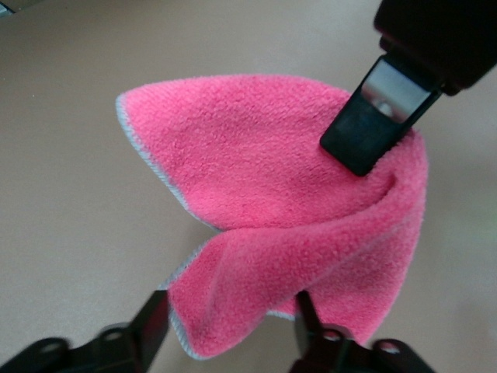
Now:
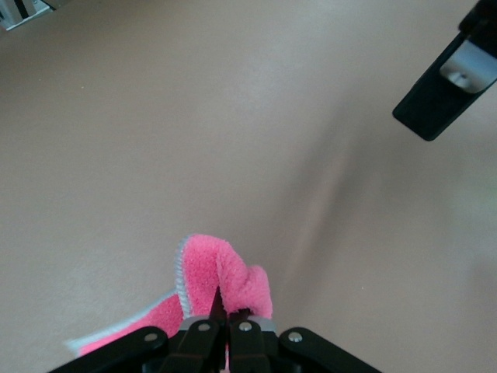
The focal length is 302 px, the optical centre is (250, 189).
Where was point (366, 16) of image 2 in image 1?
[355, 32]
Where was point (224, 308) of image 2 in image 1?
on the gripper
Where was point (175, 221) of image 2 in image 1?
[120, 246]
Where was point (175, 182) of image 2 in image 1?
[125, 202]
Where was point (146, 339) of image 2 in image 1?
on the gripper
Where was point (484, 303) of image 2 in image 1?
[470, 349]
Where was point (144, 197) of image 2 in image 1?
[87, 218]
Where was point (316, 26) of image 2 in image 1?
[300, 40]
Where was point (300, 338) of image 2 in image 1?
on the gripper
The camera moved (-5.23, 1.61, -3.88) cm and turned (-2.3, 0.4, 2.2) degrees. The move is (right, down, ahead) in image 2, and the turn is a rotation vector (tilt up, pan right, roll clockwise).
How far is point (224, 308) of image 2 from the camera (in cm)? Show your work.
Same point in image 1: it moves with the camera, so can't triangulate
Depth by eye ≈ 13.5 cm
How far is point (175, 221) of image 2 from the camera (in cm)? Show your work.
Same point in image 1: (120, 246)
Lens distortion: small
With the camera's turn undone = (120, 246) rotated by (2.3, -0.4, -2.2) degrees = (120, 239)
Parallax in x = 120 − 175 = -55 px
Pixels from centre = 120 − 250 = -130 px
Depth = (focal length × move right − pixels from centre × move ahead) ÷ parallax = (302 × (-5.23) − (-130) × (-3.88)) ÷ (-55) = (-1579.46 − 504.4) ÷ (-55) = -2083.86 ÷ (-55) = 37.9 cm
